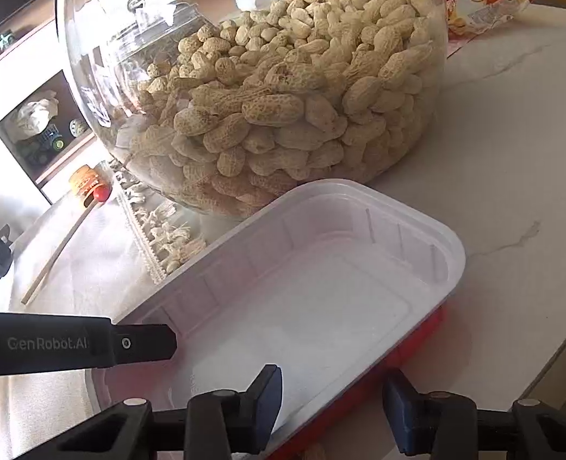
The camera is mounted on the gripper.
Which object has the greater depth, the surface at (426,16) or the surface at (181,342)? the surface at (426,16)
How much distance lies between the surface at (456,405) and the surface at (336,368), point to point? 7.8 centimetres
Seen from the camera, which is farther off, the surface at (456,405) or the surface at (391,452)? the surface at (391,452)
Judging from the image, how far is the surface at (391,452) from the surface at (181,342)? 11.4 centimetres
Work out whether the surface at (336,416) or the surface at (209,117) is the more distant one. the surface at (209,117)
